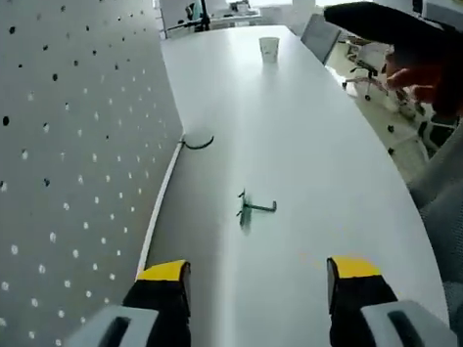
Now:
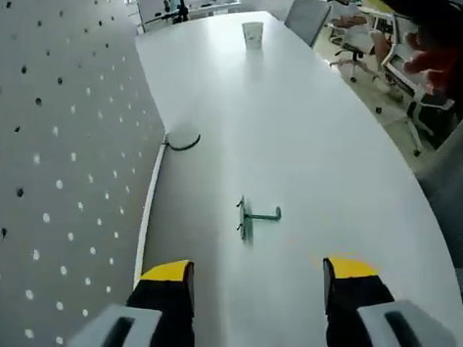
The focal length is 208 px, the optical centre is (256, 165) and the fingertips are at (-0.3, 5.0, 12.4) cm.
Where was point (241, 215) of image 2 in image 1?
[241, 204]
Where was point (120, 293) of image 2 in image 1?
[123, 284]
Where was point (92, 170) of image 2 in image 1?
[110, 170]
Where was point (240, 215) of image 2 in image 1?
[241, 204]
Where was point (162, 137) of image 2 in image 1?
[180, 137]
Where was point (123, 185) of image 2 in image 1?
[136, 187]
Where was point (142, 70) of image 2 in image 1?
[165, 72]
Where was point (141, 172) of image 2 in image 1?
[154, 176]
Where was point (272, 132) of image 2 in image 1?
[279, 138]
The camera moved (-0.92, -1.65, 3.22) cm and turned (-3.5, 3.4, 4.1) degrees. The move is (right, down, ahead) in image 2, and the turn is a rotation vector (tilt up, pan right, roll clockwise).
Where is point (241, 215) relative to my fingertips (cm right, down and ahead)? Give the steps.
Same point in image 1: (241, 204)
Lens distortion: small
Without the rotation = (241, 204) rotated by (3.5, -3.4, -4.1) degrees = (231, 193)
Parallax in y = 193 - 215 = -22 px
Pixels from centre = 193 - 165 = 28 px
Depth = (focal length × move down - pixels from centre × move ahead) / parallax = (208 × (-1.65) - 28 × 3.22) / (-22) = (-343.2 - 90.16) / (-22) = -433.36 / (-22) = 19.7 cm
Right of the camera ≈ -1.5 cm
Down from the camera ≈ 4.9 cm
Offset = (right, down, depth) - fingertips = (-1.5, 4.9, 19.7) - (-0.3, 5.0, 12.4) = (-1.2, -0.1, 7.3) cm
Would the fingertips close on that exact spot? no
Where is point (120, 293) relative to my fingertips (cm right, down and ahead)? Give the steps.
Same point in image 1: (123, 284)
Lens distortion: too large to triangulate
Depth ≈ 13.0 cm
Right of the camera ≈ -12.3 cm
Down from the camera ≈ 11.6 cm
Offset = (right, down, depth) - fingertips = (-12.3, 11.6, 13.0) - (-0.3, 5.0, 12.4) = (-12.0, 6.6, 0.6) cm
Would the fingertips close on that exact spot? no
